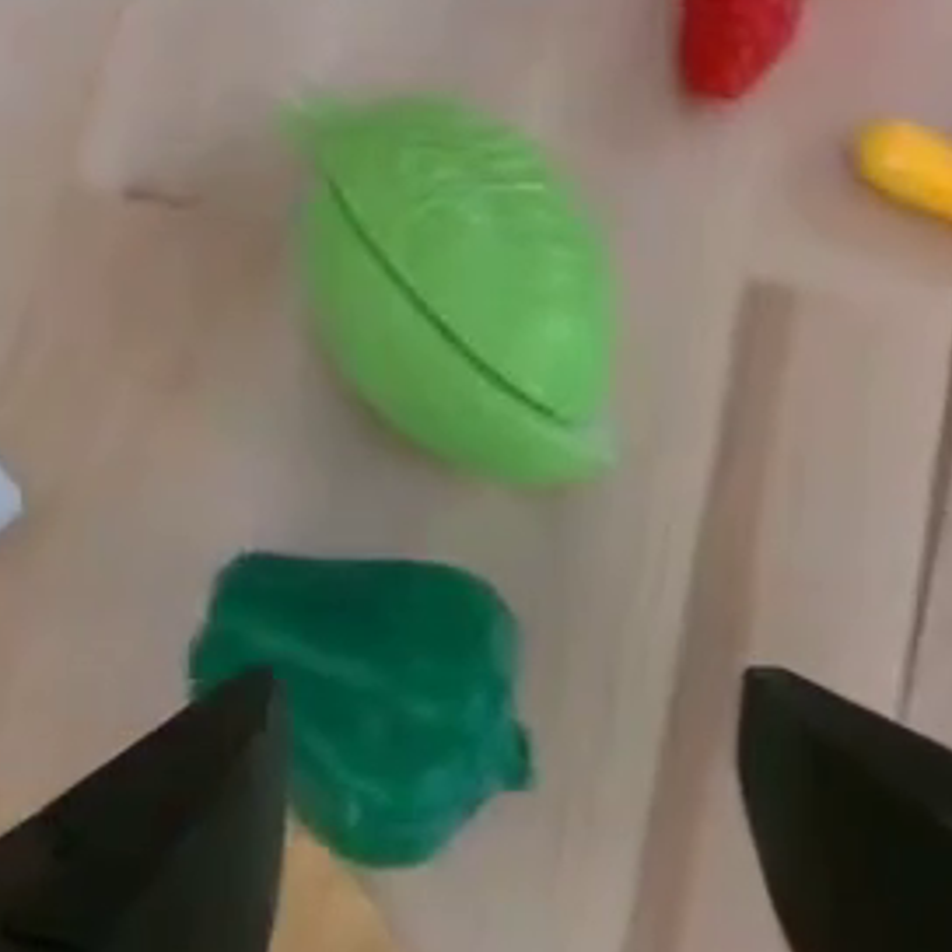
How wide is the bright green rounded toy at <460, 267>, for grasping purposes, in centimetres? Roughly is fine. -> 5 cm
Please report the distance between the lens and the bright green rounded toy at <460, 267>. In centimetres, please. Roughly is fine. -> 17 cm
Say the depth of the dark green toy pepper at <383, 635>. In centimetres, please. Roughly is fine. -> 17 cm
